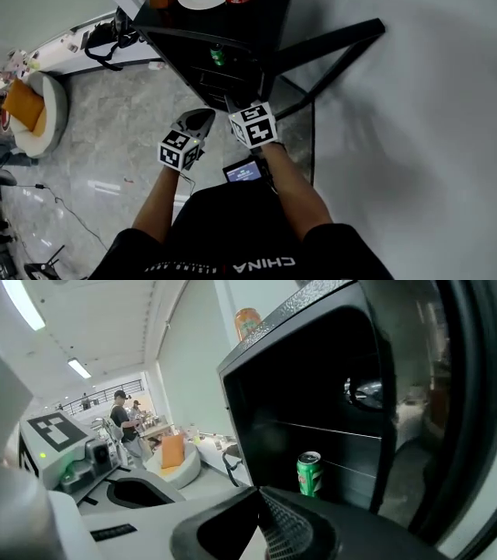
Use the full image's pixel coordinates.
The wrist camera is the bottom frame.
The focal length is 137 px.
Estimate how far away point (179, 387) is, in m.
2.106
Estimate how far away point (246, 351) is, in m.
0.202
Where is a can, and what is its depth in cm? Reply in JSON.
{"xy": [309, 471], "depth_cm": 29.9}
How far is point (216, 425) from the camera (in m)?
1.606
